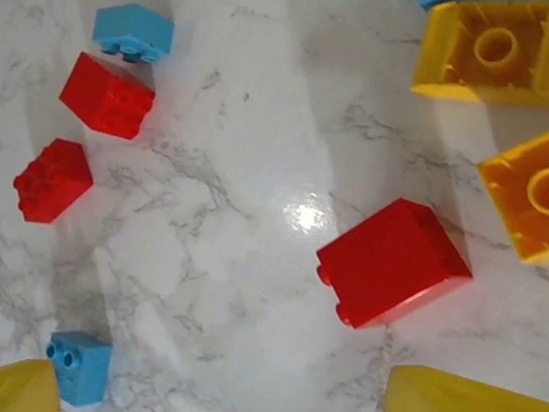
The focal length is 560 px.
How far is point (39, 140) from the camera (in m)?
0.39
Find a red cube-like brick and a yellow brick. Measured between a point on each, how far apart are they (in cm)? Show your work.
Red cube-like brick: pixel (398, 259), depth ≈ 19.0 cm
Yellow brick: pixel (499, 52), depth ≈ 19.4 cm
Difference in the image plane ≈ 8.0 cm
Depth difference = 19.4 − 19.0 = 0.4 cm
Distance = √(difference in the image plane² + depth difference²) = √(8.0² + 0.4²) = 8.0 cm
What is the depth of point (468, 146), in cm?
21.2
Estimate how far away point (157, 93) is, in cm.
32.1
